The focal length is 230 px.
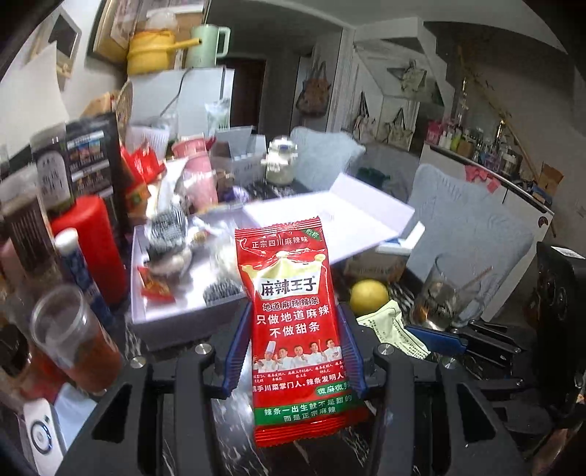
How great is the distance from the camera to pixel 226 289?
0.961 feet

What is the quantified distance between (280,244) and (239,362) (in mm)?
79

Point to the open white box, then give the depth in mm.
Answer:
(176, 315), 217 mm

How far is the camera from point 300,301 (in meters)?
0.12

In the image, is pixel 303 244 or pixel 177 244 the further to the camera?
pixel 177 244

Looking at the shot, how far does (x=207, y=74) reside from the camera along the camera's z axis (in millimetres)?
736

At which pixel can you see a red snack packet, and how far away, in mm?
(293,330), 112 mm

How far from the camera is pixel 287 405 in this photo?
0.09 meters

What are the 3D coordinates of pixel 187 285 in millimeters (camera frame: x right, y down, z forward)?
(-164, 59, 323)

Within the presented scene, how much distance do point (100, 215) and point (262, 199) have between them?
1.525ft

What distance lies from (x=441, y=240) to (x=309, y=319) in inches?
25.02

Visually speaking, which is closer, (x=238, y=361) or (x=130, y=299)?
(x=238, y=361)

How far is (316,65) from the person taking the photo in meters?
1.87

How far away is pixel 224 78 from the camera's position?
786 mm

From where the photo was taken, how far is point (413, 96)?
6.333 ft

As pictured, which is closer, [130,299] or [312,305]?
[312,305]

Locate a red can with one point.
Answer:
[92, 245]

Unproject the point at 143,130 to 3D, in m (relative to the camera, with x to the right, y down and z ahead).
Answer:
(-0.381, -0.301, 0.427)

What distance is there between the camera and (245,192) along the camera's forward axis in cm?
56.9

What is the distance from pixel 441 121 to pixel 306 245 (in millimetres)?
2126
